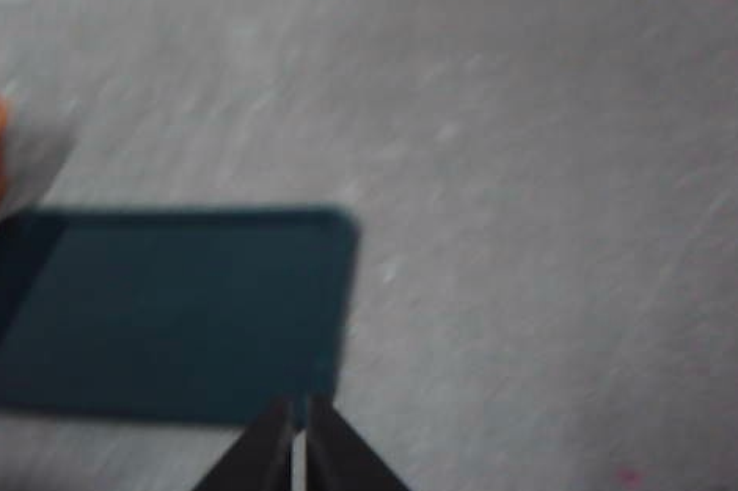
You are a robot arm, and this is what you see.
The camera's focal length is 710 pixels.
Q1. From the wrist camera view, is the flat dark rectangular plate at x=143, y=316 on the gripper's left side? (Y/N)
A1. Y

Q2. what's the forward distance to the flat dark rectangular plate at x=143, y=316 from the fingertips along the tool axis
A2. 29.1 centimeters

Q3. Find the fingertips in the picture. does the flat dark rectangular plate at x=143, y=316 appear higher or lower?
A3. higher

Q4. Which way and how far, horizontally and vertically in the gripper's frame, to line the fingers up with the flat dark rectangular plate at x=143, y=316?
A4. left by 9.4 centimeters / down by 12.6 centimeters

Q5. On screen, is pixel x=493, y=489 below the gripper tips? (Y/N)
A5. Y

